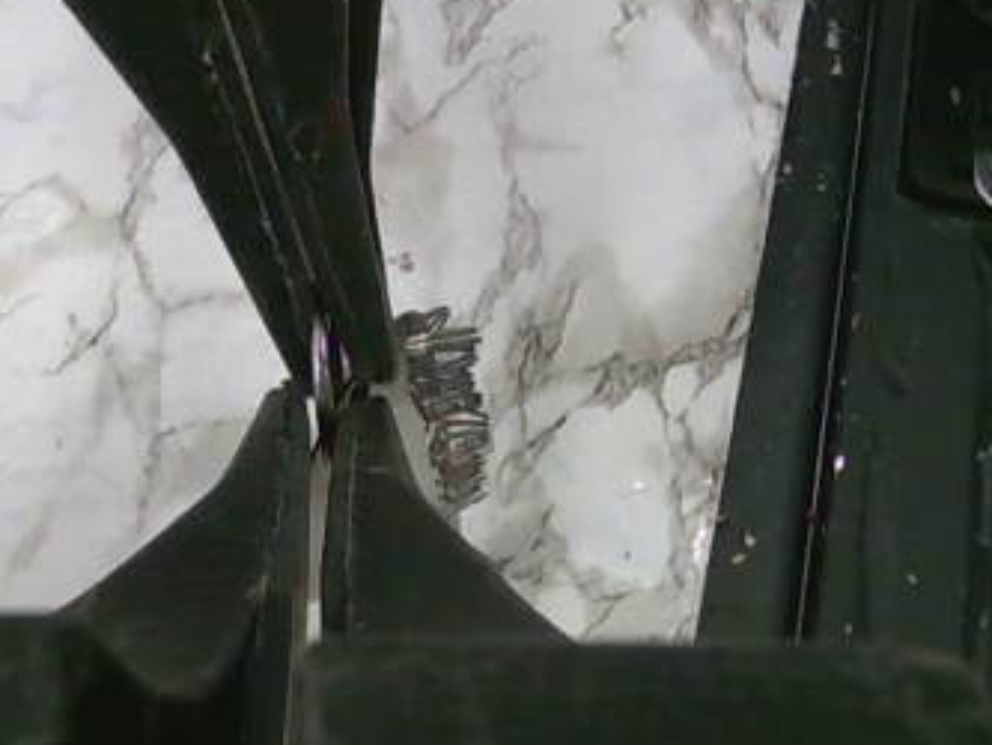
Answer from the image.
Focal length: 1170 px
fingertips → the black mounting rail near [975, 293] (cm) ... 28.7
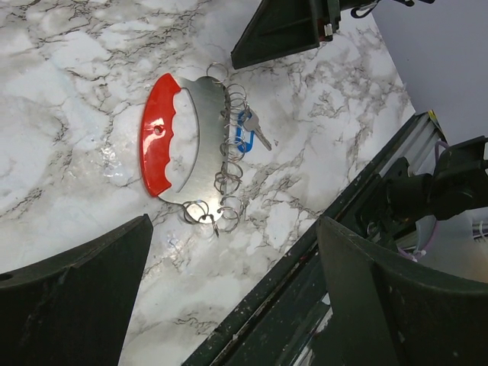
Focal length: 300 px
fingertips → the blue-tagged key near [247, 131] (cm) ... 19.5
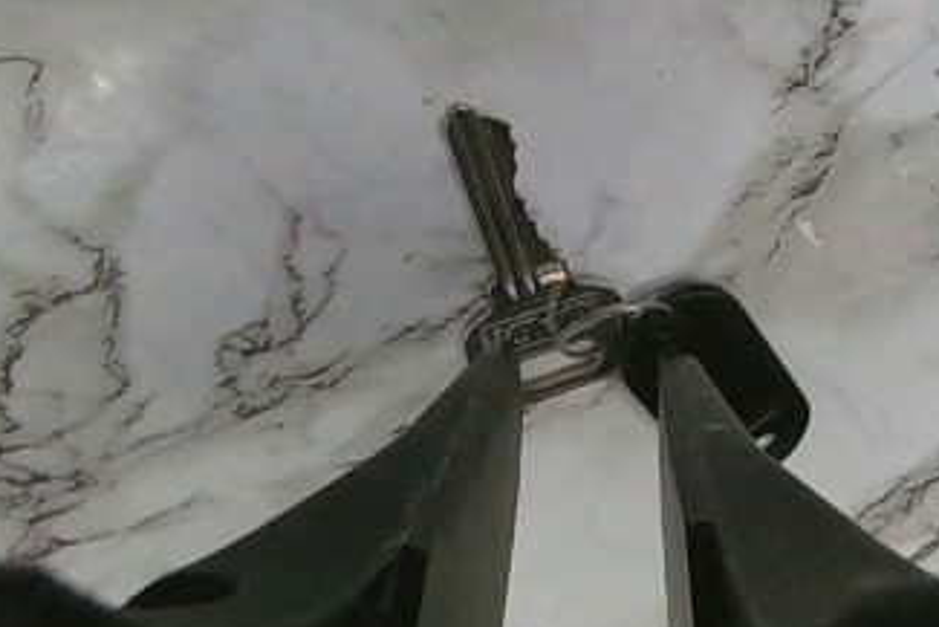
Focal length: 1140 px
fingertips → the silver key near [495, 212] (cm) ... 2.7
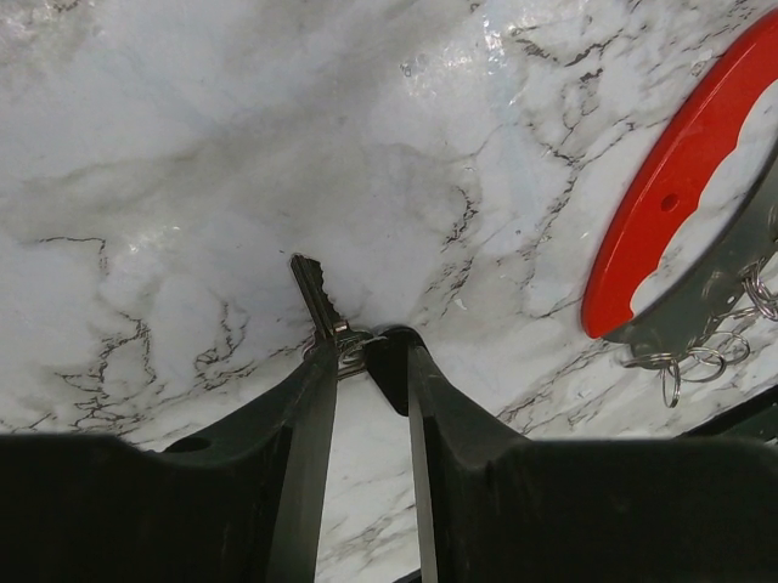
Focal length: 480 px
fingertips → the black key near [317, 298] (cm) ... 2.5
